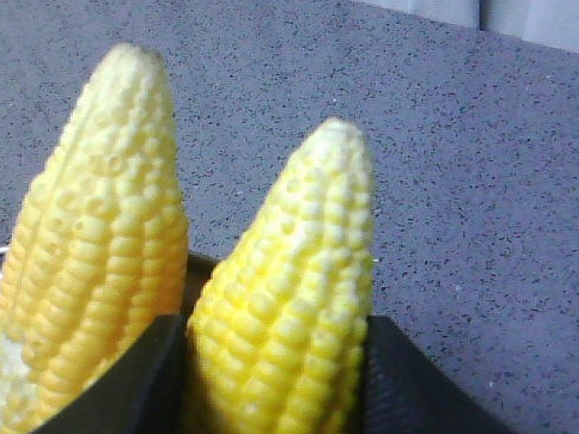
Looking through the camera, pixel (184, 346) is about 11 cm away.
The estimated depth of pixel (537, 286) from the camera is 29 cm.
Pixel (544, 68) appears at a camera distance of 38 cm.
For pixel (214, 386) versus pixel (384, 37), closer to the camera is pixel (214, 386).
A straight line from pixel (113, 306) to pixel (384, 37) would be 37 cm long.
Between pixel (156, 359) and pixel (544, 68), the distance is 36 cm.
